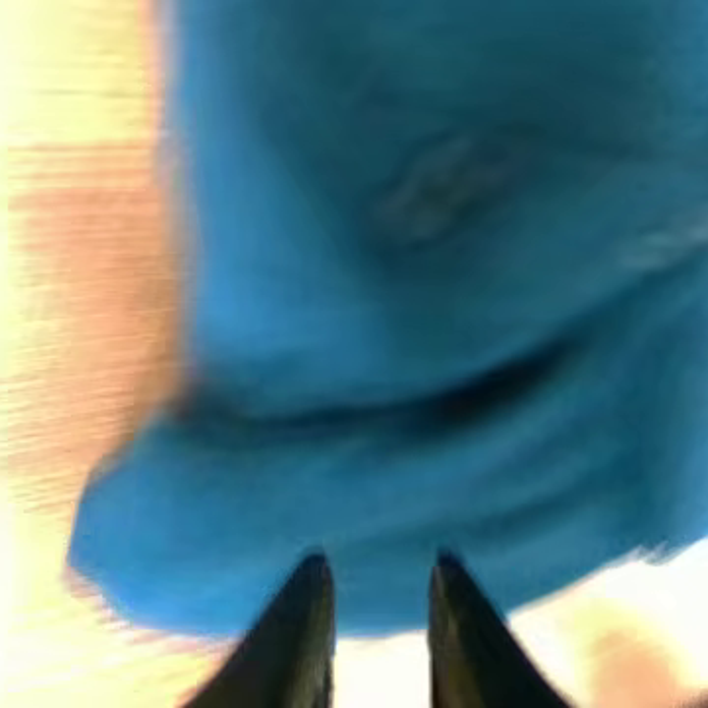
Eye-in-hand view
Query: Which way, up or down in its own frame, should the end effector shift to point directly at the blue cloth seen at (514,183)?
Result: up
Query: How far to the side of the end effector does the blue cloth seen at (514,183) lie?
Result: right by 0.04 meters
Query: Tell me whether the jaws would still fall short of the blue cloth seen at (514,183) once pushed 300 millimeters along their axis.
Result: no
